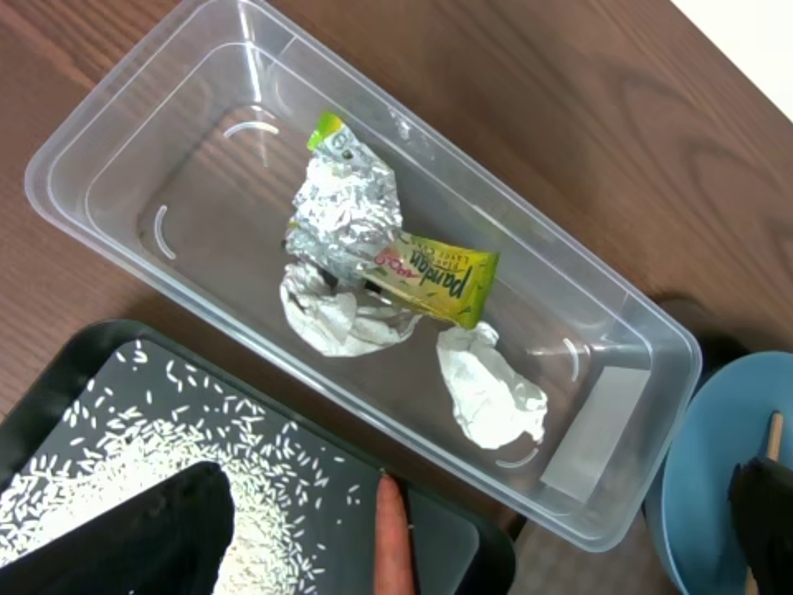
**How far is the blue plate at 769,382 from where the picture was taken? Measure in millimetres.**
416 mm.

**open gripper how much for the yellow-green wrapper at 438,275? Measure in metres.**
0.068 m.

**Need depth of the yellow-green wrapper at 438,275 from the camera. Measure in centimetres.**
32.2 cm.

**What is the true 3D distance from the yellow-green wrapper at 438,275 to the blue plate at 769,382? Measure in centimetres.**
27.9 cm.

